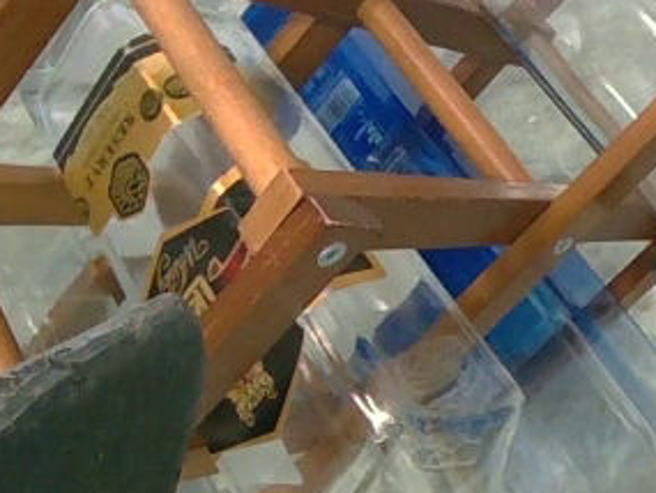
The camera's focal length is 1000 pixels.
Depth estimate for point column 440, row 44, please. I need it in mm. Tell me briefly.
Around 391 mm.
How far is point column 311, row 84 from point column 8, row 378? I need it in mm. Tell me briefly.
Just about 289 mm.
Check: point column 8, row 378 nearer than 80 mm to camera?
nope
